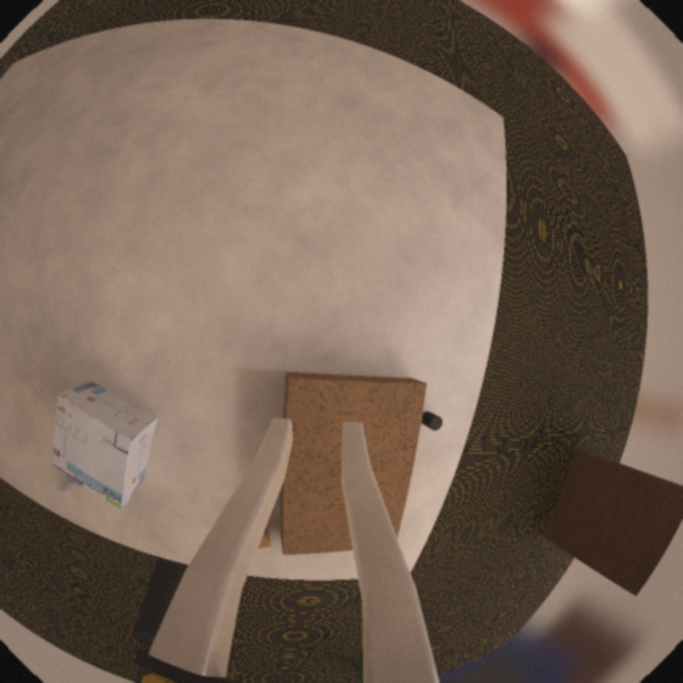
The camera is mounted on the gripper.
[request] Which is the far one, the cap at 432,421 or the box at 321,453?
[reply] The cap.
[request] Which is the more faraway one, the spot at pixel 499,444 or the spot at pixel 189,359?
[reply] The spot at pixel 499,444.
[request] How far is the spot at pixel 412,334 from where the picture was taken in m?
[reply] 0.281 meters.
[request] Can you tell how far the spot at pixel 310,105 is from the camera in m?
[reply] 0.238 meters.
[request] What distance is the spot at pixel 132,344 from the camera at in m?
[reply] 0.213 meters.
